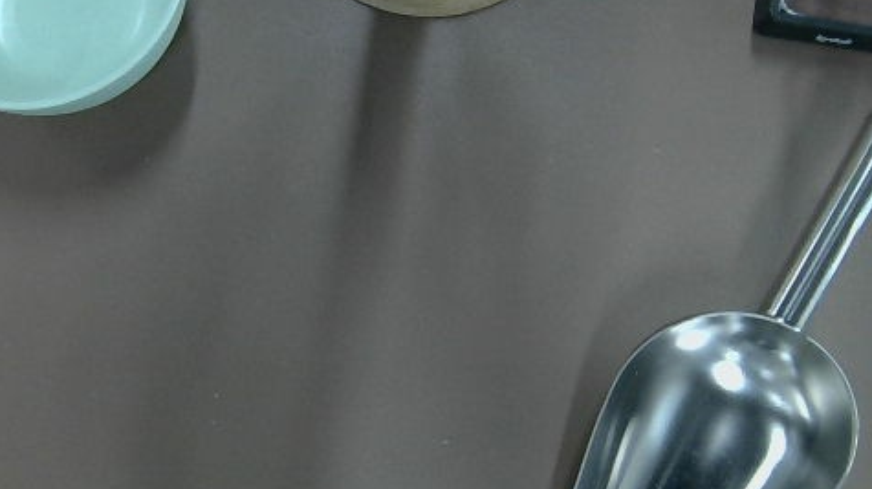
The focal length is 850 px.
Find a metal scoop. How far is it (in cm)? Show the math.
Pixel: (713, 486)
Endpoints: (684, 319), (854, 450)
Apparent span = sqrt((854 - 684)**2 + (450 - 319)**2) = 215 px
Real span ~ 8.8 cm
Depth = focal length * real span / apparent span = 850 * 8.8 / 215 = 34.8 cm
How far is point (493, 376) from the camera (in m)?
0.385
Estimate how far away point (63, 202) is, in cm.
39.8
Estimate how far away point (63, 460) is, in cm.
38.7
